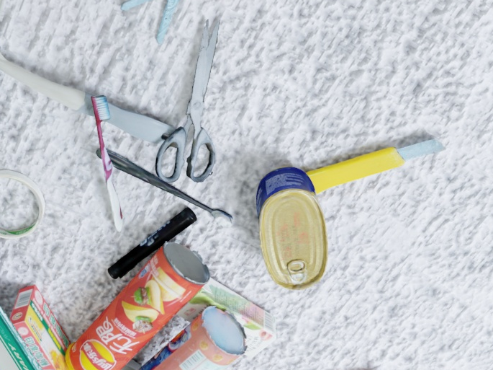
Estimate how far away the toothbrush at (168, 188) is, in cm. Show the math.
Opposite edges: (109, 156), (230, 222)
Actual size across the line of sight ≈ 15.8 cm
Size in pixels = √((230 - 109)² + (222 - 156)²) = 138 px
Focal length ≈ 660 px
Depth = focal length · actual size / size in pixels = 660 · 15.8 / 138 = 75.6 cm
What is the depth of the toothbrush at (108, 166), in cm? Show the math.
Opposite edges: (98, 96), (120, 231)
Actual size across the line of sight ≈ 14.9 cm
Size in pixels = √((120 - 98)² + (231 - 96)²) = 137 px
Depth = focal length · actual size / size in pixels = 660 · 14.9 / 137 = 71.8 cm
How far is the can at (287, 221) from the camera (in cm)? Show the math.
Opposite edges: (285, 167), (299, 289)
Actual size across the line of sight ≈ 13.9 cm
Size in pixels = √((299 - 285)² + (289 - 167)²) = 123 px
Depth = focal length · actual size / size in pixels = 660 · 13.9 / 123 = 74.6 cm
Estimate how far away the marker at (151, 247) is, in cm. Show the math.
Opposite edges: (110, 276), (193, 212)
Actual size across the line of sight ≈ 12.7 cm
Size in pixels = √((193 - 110)² + (276 - 212)²) = 105 px
Depth = focal length · actual size / size in pixels = 660 · 12.7 / 105 = 79.8 cm
